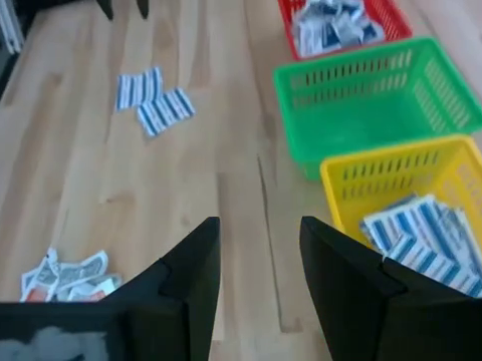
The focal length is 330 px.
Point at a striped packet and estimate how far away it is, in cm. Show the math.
Pixel: (163, 111)
Edge pixels: (141, 123), (188, 98)
Span in the image = sqrt((188 - 141)^2 + (123 - 98)^2) = 53 px
Real span: about 6.4 cm
Distance = focal length * real span / span in the image = 330 * 6.4 / 53 = 39.8 cm
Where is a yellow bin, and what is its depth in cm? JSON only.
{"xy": [440, 166], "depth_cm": 26.3}
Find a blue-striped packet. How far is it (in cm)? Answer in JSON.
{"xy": [411, 252], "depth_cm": 24.2}
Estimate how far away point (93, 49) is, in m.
0.49
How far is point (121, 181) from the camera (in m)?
0.35
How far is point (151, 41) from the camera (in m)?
0.48
